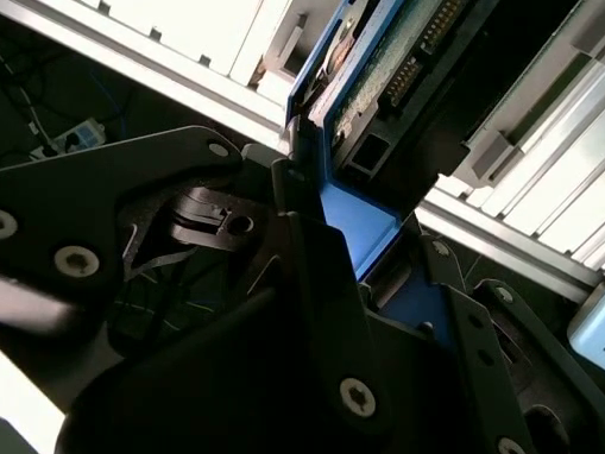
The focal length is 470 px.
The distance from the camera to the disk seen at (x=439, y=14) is 10.9 cm.
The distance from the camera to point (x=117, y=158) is 9.1 cm.
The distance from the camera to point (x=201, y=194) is 10.5 cm.
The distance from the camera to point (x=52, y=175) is 8.0 cm.
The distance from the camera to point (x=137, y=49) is 34.6 cm.
